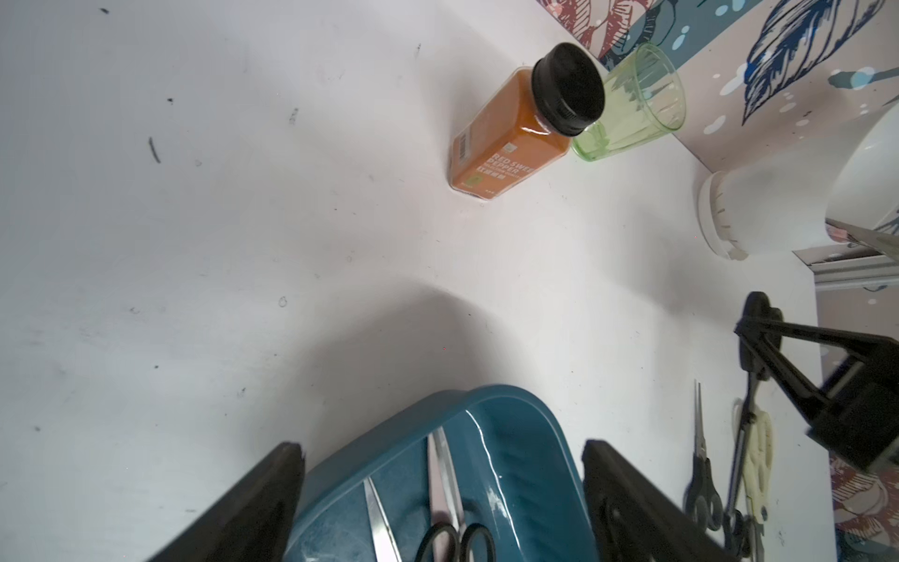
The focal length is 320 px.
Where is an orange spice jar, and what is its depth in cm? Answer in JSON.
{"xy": [548, 102], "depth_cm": 16.6}
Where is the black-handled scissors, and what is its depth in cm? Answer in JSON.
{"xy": [703, 510], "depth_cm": 32.7}
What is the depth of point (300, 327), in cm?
18.6
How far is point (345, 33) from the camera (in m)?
0.23
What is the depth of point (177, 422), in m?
0.15
